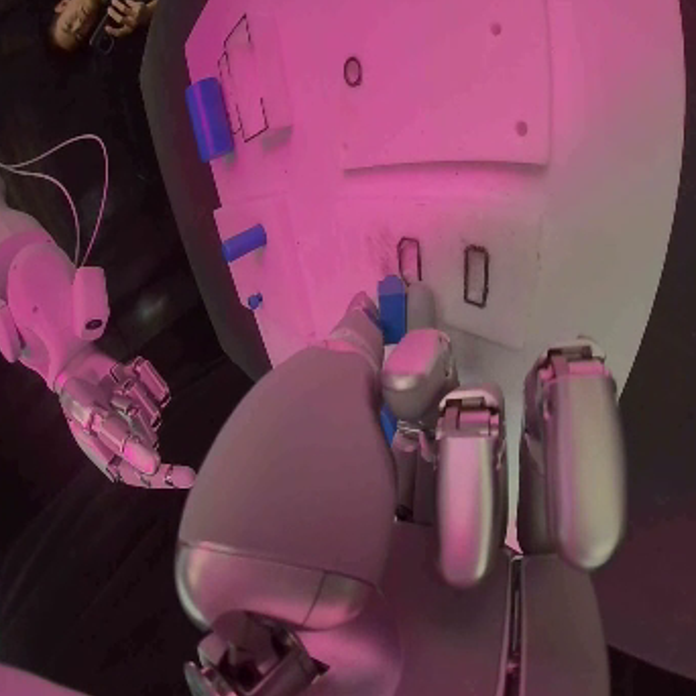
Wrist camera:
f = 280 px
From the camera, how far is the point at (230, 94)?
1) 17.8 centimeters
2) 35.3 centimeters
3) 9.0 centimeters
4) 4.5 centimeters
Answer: 1)
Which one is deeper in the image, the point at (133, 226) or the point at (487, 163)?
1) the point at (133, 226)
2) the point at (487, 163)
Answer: 1)
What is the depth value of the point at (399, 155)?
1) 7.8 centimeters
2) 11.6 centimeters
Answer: 2)
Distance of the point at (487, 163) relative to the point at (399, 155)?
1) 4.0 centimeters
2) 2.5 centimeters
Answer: 1)
